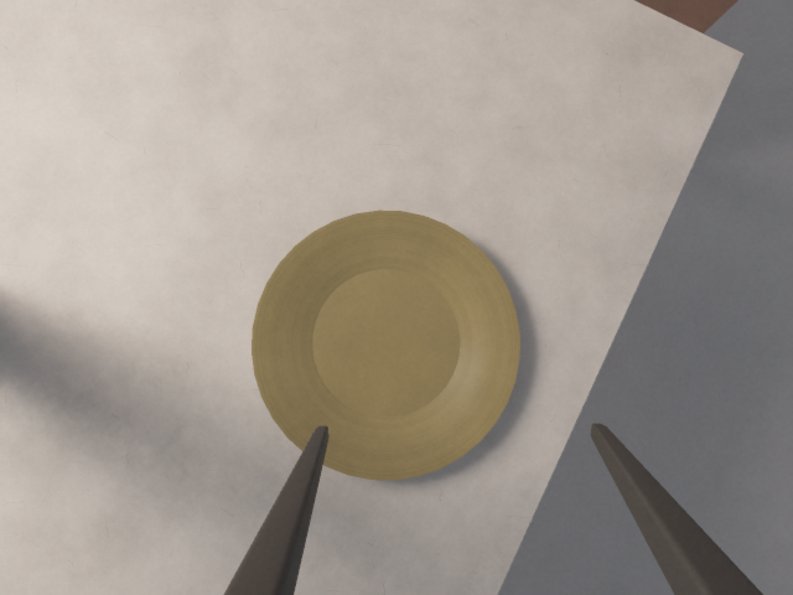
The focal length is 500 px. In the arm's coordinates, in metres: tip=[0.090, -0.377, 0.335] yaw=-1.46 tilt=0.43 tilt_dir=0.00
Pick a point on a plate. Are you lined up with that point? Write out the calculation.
Plate: at (387, 343)
Going straight down, the gripper lands at: (402, 359)
Gap right in the picture ≈ -0.013 m
Gap up in the picture ≈ 0.013 m
Picture right, in the arm's axes = (cos(yaw), sin(yaw)) = (cos(-1.46), sin(-1.46)) = (0.111, -0.994)
Picture up, in the arm's axes = (-sin(yaw), cos(yaw)) = (0.994, 0.111)
Move = gap right * picture right + gap up * picture up = -0.013 * (0.111, -0.994) + 0.013 * (0.994, 0.111) = (0.011, 0.014) m
Goal = tip + move = (0.090, -0.377) + (0.011, 0.014) = (0.101, -0.363) m
Distance to move = sqrt(0.011^2 + 0.014^2) = 0.018 m
Lined up (within 0.02 m)? 0.018 < 0.02, so yes
